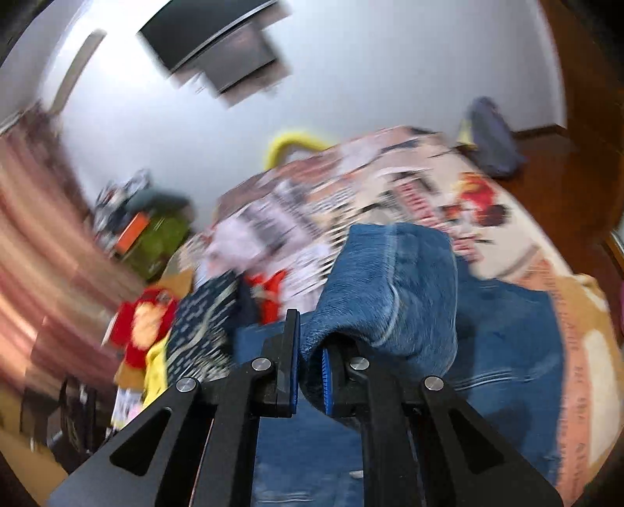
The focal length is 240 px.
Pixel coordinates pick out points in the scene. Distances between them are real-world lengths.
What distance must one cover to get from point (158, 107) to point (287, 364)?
5.550ft

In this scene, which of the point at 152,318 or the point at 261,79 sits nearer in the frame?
the point at 152,318

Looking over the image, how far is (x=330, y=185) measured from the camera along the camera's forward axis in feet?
2.093

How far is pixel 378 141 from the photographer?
2.015ft

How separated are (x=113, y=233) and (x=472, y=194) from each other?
206.6 cm

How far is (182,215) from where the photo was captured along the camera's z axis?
1713 millimetres

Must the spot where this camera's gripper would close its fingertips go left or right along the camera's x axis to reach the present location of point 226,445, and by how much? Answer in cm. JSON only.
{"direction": "left", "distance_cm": 1.9}

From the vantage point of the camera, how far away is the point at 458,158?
0.492m

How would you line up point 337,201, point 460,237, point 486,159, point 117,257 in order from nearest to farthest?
point 460,237 < point 337,201 < point 486,159 < point 117,257

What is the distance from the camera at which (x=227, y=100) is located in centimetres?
111.4

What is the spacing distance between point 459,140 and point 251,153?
1.277m

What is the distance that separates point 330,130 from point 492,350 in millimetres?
1347

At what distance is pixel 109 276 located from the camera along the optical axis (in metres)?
1.354

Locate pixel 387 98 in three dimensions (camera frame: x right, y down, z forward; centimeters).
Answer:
(46.3, -88.5, 106.2)

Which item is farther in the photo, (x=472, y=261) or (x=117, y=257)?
(x=117, y=257)

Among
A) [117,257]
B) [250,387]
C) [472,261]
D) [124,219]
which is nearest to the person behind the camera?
[250,387]

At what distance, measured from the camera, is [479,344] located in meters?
0.210

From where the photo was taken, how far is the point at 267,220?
633mm

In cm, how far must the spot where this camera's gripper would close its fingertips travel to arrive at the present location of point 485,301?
26.9

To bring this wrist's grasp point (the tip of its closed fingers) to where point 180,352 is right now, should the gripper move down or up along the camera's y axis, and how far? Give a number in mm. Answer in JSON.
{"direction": "down", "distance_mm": 146}

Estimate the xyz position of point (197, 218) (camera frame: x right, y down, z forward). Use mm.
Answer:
(-844, -312, 1759)

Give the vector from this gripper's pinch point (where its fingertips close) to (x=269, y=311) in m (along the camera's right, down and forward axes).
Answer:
(-0.070, 0.068, 0.329)

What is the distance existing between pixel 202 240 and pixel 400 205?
92.1cm

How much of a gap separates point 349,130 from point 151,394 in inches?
58.22

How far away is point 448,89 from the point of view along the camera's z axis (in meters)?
0.936

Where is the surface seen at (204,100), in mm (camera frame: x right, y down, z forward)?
(-584, -924, 1101)
